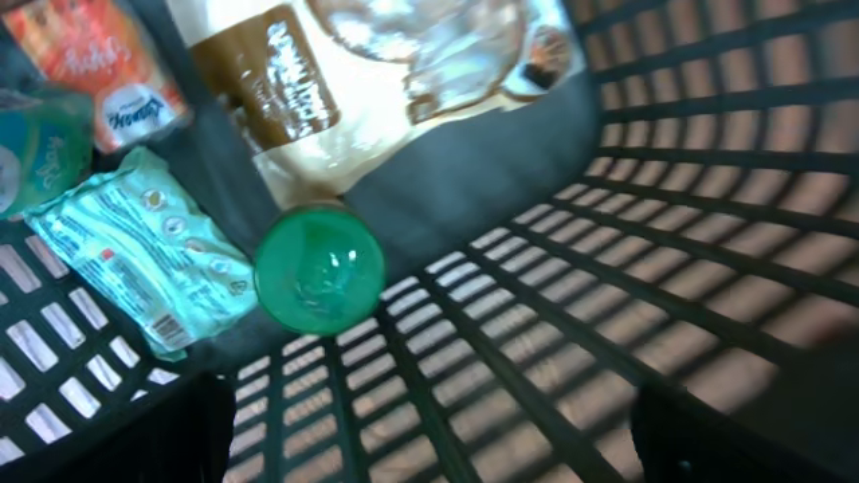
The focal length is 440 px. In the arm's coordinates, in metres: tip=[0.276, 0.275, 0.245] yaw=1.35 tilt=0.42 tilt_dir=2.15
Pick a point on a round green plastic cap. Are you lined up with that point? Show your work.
Round green plastic cap: at (318, 269)
Spot straight below the gripper: (351, 268)
Error right in the image ≈ -0.016 m
Error up in the image ≈ -0.001 m
Image right, in the arm's axes = (cos(yaw), sin(yaw)) = (cos(1.35), sin(1.35)) = (0.219, 0.976)
Image up, in the arm's axes = (-sin(yaw), cos(yaw)) = (-0.976, 0.219)
Move = error right × image right + error up × image up = -0.016 × (0.219, 0.976) + (-0.001) × (-0.976, 0.219) = (-0.003, -0.016) m
Target = tip + move = (0.276, 0.275) + (-0.003, -0.016) = (0.273, 0.259) m
Length of the move = √((-0.003)² + (-0.016)²) = 0.016 m
Lined up (within 0.02 m)? 0.016 < 0.02, so yes
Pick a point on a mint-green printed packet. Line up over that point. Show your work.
Mint-green printed packet: at (141, 248)
Spot straight below the gripper: (351, 268)
Error right in the image ≈ -0.112 m
Error up in the image ≈ 0.002 m
Image right, in the arm's axes = (cos(yaw), sin(yaw)) = (cos(1.35), sin(1.35)) = (0.219, 0.976)
Image up, in the arm's axes = (-sin(yaw), cos(yaw)) = (-0.976, 0.219)
Move = error right × image right + error up × image up = -0.112 × (0.219, 0.976) + 0.002 × (-0.976, 0.219) = (-0.026, -0.109) m
Target = tip + move = (0.276, 0.275) + (-0.026, -0.109) = (0.250, 0.166) m
Length of the move = √((-0.026)² + (-0.109)²) = 0.112 m
Lined up before the move (within 0.02 m)? 0.112 ≥ 0.02, so no
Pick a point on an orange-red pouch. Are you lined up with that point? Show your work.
Orange-red pouch: at (116, 61)
Spot straight below the gripper: (351, 268)
Error right in the image ≈ -0.113 m
Error up in the image ≈ 0.104 m
Image right, in the arm's axes = (cos(yaw), sin(yaw)) = (cos(1.35), sin(1.35)) = (0.219, 0.976)
Image up, in the arm's axes = (-sin(yaw), cos(yaw)) = (-0.976, 0.219)
Move = error right × image right + error up × image up = -0.113 × (0.219, 0.976) + 0.104 × (-0.976, 0.219) = (-0.126, -0.088) m
Target = tip + move = (0.276, 0.275) + (-0.126, -0.088) = (0.150, 0.187) m
Length of the move = √((-0.126)² + (-0.088)²) = 0.154 m
Lined up (within 0.02 m)? 0.154 ≥ 0.02, so no
